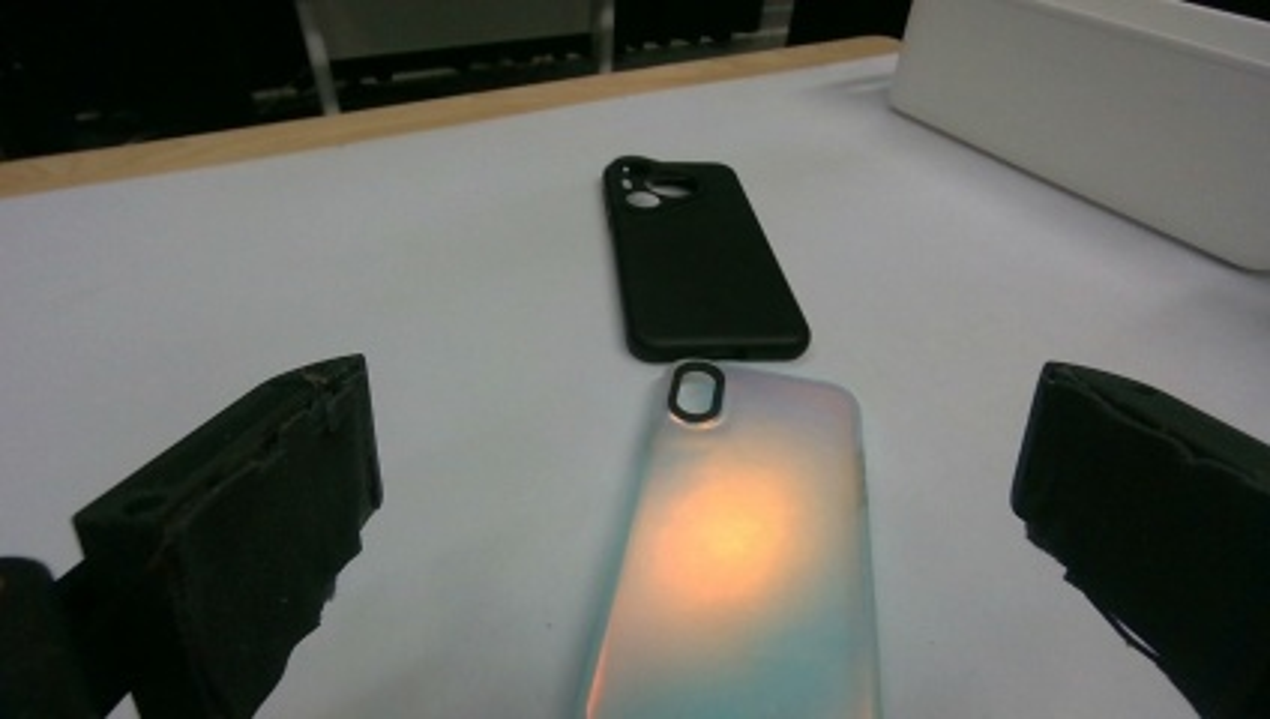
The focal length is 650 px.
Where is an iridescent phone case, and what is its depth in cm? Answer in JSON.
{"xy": [750, 552], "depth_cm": 20.1}
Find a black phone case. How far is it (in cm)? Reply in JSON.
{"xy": [702, 262], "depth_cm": 30.4}
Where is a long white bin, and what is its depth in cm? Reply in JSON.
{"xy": [1094, 103], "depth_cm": 37.5}
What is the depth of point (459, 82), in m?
2.058
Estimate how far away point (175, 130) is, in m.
1.602
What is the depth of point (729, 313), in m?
0.277
